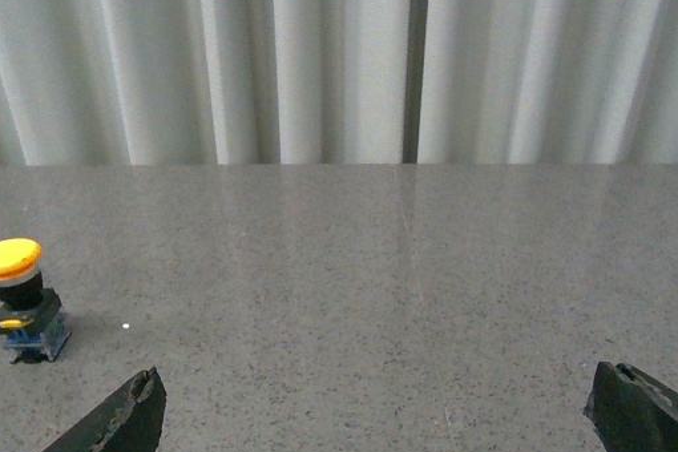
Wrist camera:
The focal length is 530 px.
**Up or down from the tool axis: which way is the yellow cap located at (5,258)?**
Move the gripper down.

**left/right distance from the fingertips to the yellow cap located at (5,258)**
It comes to 0.198 meters to the left.

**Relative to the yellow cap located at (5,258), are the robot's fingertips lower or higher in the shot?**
The robot's fingertips are lower in the shot.

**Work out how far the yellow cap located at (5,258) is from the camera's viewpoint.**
Looks like 0.318 meters.

